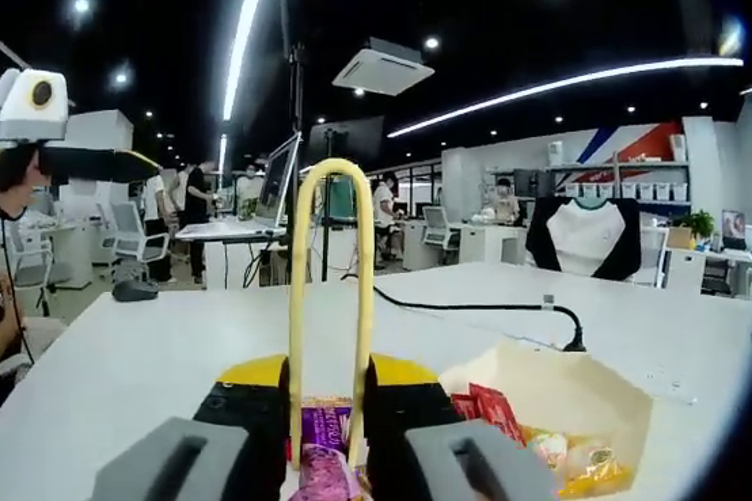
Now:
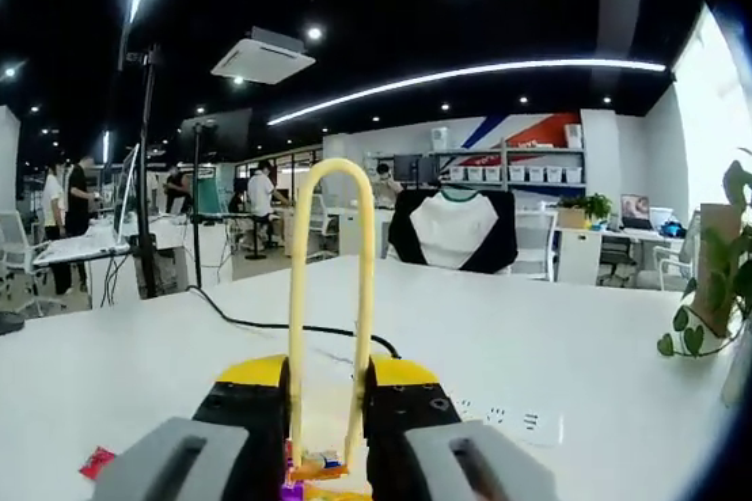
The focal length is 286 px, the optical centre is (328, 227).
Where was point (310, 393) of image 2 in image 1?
hidden
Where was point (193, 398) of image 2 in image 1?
hidden
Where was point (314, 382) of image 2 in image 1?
hidden
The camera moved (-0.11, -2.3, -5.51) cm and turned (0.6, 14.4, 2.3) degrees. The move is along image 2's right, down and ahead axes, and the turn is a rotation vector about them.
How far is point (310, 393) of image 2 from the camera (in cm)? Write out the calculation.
Same point in image 1: hidden, so can't triangulate
Depth by eye ≈ 27.6 cm
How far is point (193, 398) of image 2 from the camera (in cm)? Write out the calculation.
Same point in image 1: hidden, so can't triangulate
Depth by eye ≈ 24.3 cm
